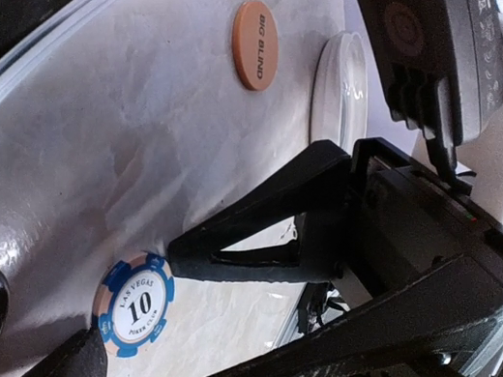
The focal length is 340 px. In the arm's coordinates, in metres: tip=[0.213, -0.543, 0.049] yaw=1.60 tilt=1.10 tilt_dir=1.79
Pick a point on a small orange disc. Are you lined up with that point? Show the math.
Small orange disc: pixel (255, 39)
Going straight down, the gripper lands at: (135, 310)
Error right in the picture: about 0.093 m
Error up in the picture: about 0.098 m
Picture right, in the arm's axes = (cos(yaw), sin(yaw)) = (cos(1.60), sin(1.60)) = (-0.029, 1.000)
Picture up, in the arm's axes = (-sin(yaw), cos(yaw)) = (-1.000, -0.029)
Move = error right * picture right + error up * picture up = 0.093 * (-0.029, 1.000) + 0.098 * (-1.000, -0.029) = (-0.101, 0.090) m
New position = tip + move = (0.213, -0.543) + (-0.101, 0.090) = (0.112, -0.453) m
Distance to move = sqrt((-0.101)^2 + 0.090^2) = 0.135 m
Lined up (within 0.02 m)? 0.135 >= 0.02, so no
